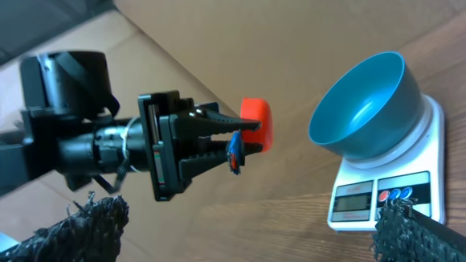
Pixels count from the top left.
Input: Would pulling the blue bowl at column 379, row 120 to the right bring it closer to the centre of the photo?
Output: No.
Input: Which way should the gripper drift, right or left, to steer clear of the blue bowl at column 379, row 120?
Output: Left.
